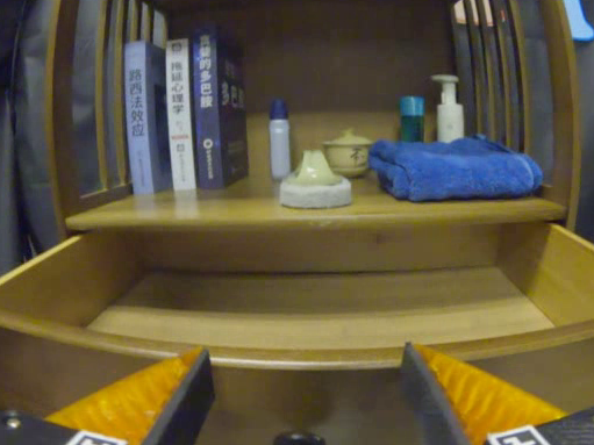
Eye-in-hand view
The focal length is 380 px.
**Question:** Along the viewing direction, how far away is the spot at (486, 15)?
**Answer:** Approx. 44.2 cm

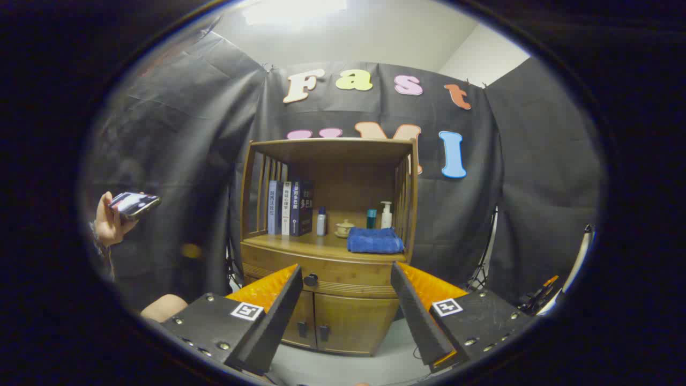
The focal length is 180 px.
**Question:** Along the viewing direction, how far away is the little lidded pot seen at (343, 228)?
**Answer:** Approx. 70.9 cm

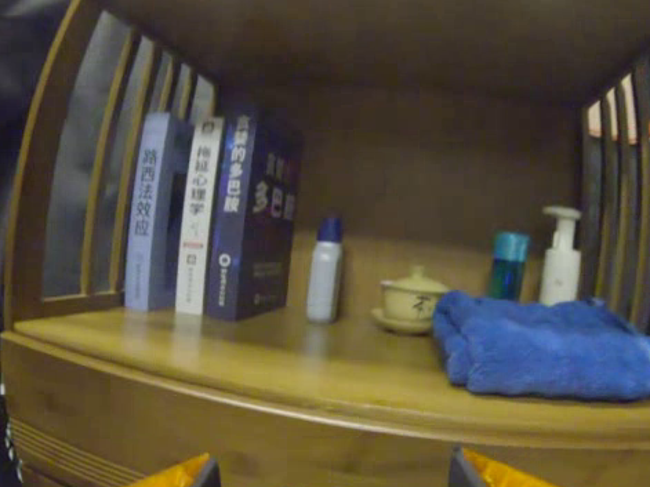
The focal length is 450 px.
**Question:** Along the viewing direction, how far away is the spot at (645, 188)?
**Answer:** Approx. 34.8 cm

